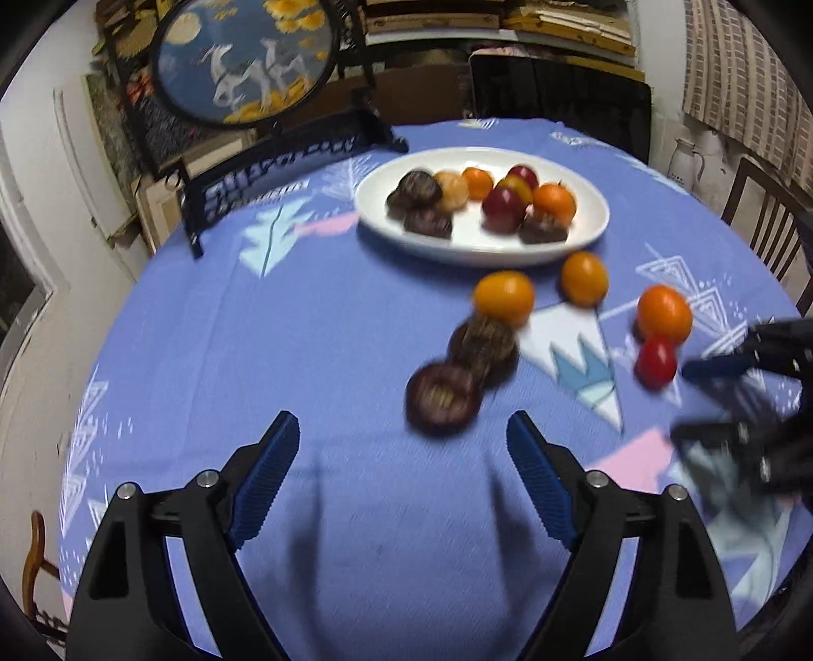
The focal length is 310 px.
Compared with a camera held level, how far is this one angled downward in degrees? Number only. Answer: 49
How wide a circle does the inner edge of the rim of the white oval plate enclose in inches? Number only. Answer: 9.4
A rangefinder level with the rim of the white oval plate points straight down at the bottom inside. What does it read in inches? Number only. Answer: 1.2
